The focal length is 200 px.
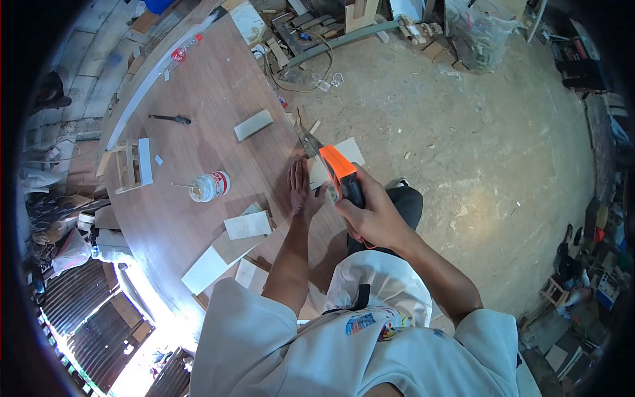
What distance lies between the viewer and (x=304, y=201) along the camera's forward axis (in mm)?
560

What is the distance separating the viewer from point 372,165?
1.318 metres

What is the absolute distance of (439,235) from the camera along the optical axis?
143.6cm

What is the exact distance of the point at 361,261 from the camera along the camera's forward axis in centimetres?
47.7

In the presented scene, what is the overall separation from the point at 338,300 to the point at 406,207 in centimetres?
44.1

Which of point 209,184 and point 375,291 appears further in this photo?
point 209,184

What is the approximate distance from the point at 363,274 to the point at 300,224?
20.5 centimetres

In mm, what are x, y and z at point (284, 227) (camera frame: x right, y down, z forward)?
(-140, 69, 632)

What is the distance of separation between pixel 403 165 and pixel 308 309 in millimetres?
1064

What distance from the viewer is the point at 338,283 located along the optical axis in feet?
1.594

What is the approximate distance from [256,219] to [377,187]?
424 mm

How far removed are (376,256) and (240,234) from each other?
1.339ft

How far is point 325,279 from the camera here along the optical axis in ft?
2.214

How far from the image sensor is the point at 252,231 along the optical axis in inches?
22.84

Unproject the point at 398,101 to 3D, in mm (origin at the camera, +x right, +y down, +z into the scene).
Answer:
(467, -693, 1170)

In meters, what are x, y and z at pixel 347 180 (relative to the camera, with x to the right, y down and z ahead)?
(0.024, -0.030, 0.250)

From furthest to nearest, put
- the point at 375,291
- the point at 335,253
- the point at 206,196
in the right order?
the point at 335,253 > the point at 206,196 > the point at 375,291

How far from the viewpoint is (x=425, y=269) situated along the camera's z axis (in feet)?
0.880

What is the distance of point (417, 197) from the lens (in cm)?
73.3

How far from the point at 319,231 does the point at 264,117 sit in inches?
14.96

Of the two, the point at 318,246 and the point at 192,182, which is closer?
the point at 192,182

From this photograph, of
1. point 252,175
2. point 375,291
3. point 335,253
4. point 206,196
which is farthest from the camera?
point 335,253

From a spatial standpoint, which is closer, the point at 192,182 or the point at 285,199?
the point at 192,182
